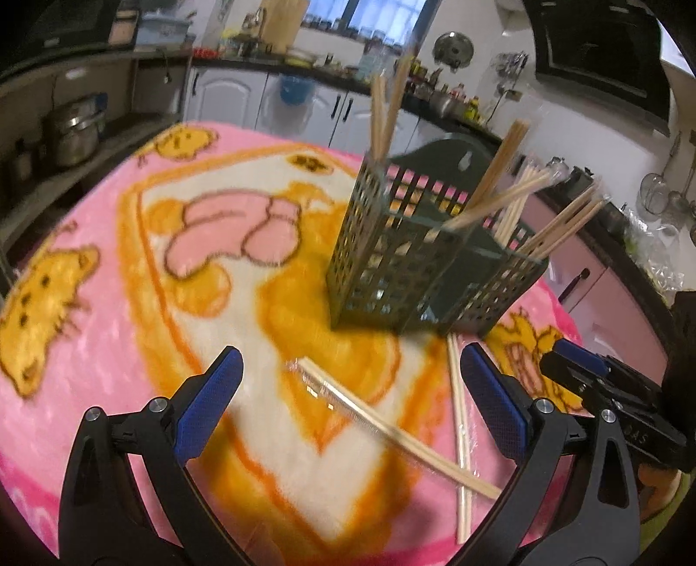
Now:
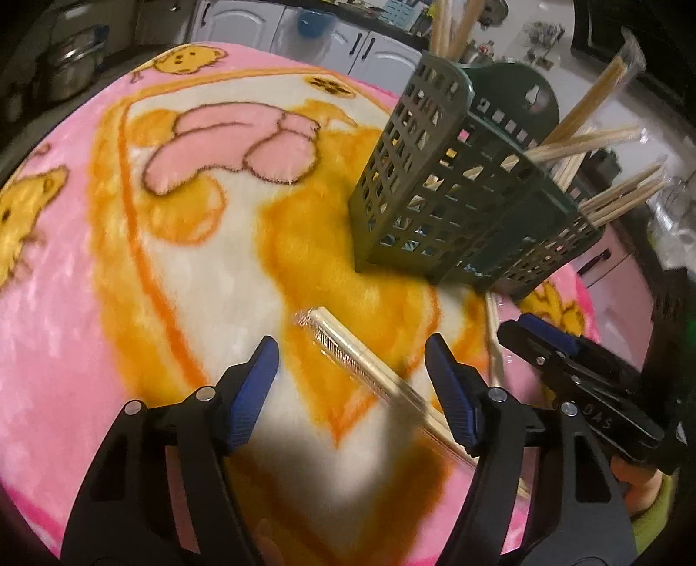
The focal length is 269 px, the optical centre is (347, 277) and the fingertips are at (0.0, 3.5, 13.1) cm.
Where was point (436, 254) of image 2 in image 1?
[392, 311]
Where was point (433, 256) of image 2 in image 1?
[390, 313]
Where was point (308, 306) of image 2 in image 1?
[295, 357]
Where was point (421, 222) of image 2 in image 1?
[373, 289]
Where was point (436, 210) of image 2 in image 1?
[385, 277]
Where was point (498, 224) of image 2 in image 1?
[438, 280]
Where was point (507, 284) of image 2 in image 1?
[468, 324]
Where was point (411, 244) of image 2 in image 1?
[370, 306]
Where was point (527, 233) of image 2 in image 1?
[469, 281]
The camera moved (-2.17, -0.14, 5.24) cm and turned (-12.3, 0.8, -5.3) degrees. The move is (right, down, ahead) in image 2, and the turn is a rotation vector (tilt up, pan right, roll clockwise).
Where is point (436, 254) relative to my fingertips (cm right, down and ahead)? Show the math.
Same point in image 1: (392, 311)
Lens distortion: small
Without the rotation = (392, 311) rotated by (12.3, -0.8, 5.3) degrees = (387, 257)
Parallax in x = 387 - 436 = -49 px
Pixels from centre = 387 - 347 = 40 px
Depth = (focal length * move right - pixels from centre * move ahead) / parallax = (269 * (-2.17) - 40 * 5.24) / (-49) = (-583.73 - 209.6) / (-49) = -793.33 / (-49) = 16.2 cm
Right of the camera ≈ 5.6 cm
Down from the camera ≈ -1.4 cm
From the fingertips = (right, down, depth) - fingertips = (5.6, -1.4, 16.2) - (0.0, 3.5, 13.1) = (5.6, -4.9, 3.1) cm
Between the fingers? no
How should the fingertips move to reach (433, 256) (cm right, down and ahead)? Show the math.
Same point in image 1: (390, 313)
Lens distortion: small
Without the rotation = (390, 313) rotated by (12.3, -0.8, 5.3) degrees = (385, 259)
Parallax in x = 385 - 433 = -48 px
Pixels from centre = 385 - 347 = 38 px
Depth = (focal length * move right - pixels from centre * move ahead) / parallax = (269 * (-2.17) - 38 * 5.24) / (-48) = (-583.73 - 199.12) / (-48) = -782.85 / (-48) = 16.3 cm
Right of the camera ≈ 5.4 cm
Down from the camera ≈ -1.3 cm
From the fingertips = (right, down, depth) - fingertips = (5.4, -1.3, 16.3) - (0.0, 3.5, 13.1) = (5.4, -4.8, 3.2) cm
Between the fingers? no
